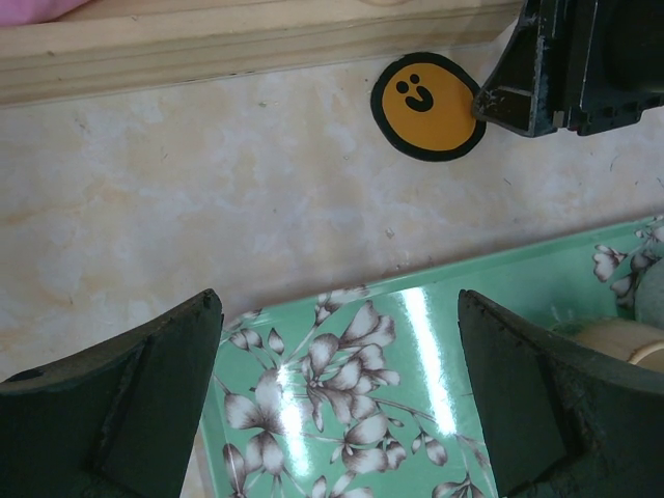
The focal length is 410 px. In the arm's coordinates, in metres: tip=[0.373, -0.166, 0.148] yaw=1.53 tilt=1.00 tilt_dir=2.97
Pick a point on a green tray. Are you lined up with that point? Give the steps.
Green tray: at (339, 396)
Where the gripper would land if it went straight down: (307, 299)
Gap right in the image ≈ 0.024 m
Gap up in the image ≈ -0.065 m
Image right, in the arm's axes = (cos(yaw), sin(yaw)) = (cos(1.53), sin(1.53)) = (0.041, 0.999)
Image up, in the arm's axes = (-sin(yaw), cos(yaw)) = (-0.999, 0.041)
Move = gap right * image right + gap up * image up = 0.024 * (0.041, 0.999) + (-0.065) * (-0.999, 0.041) = (0.066, 0.021) m
New position = tip + move = (0.373, -0.166) + (0.066, 0.021) = (0.439, -0.145) m
Distance to move = sqrt(0.066^2 + 0.021^2) = 0.069 m
Lined up (within 0.02 m)? 0.069 >= 0.02, so no
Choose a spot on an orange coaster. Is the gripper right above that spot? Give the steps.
Orange coaster: at (422, 93)
Where the gripper would land if it went straight down: (307, 299)
Gap right in the image ≈ 0.086 m
Gap up in the image ≈ 0.152 m
Image right, in the arm's axes = (cos(yaw), sin(yaw)) = (cos(1.53), sin(1.53)) = (0.041, 0.999)
Image up, in the arm's axes = (-sin(yaw), cos(yaw)) = (-0.999, 0.041)
Move = gap right * image right + gap up * image up = 0.086 * (0.041, 0.999) + 0.152 * (-0.999, 0.041) = (-0.148, 0.092) m
New position = tip + move = (0.373, -0.166) + (-0.148, 0.092) = (0.225, -0.074) m
Distance to move = sqrt((-0.148)^2 + 0.092^2) = 0.174 m
Lined up (within 0.02 m)? 0.174 >= 0.02, so no
